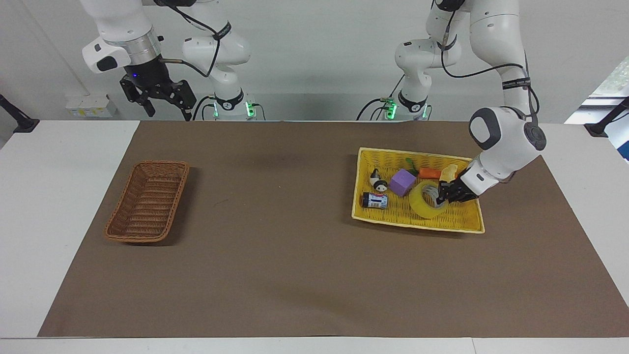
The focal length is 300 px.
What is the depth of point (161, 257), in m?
0.900
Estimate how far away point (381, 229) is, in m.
0.963
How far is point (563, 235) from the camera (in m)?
0.964
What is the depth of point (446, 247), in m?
0.925
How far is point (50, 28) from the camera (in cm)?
153.6
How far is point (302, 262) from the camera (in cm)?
89.6
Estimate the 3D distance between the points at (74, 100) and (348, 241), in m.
1.970
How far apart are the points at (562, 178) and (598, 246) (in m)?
0.261
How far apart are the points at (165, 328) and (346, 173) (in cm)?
71.9
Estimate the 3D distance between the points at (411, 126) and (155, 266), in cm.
115.5
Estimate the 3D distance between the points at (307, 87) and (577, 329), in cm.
162.1
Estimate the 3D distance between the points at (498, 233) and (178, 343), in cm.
98.2
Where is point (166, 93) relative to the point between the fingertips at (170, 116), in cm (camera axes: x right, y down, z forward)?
2.6, -3.3, -7.4
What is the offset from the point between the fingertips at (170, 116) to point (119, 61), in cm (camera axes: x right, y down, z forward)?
-0.7, -6.2, -17.7
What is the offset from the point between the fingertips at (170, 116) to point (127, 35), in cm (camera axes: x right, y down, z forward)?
2.3, -9.6, -20.2
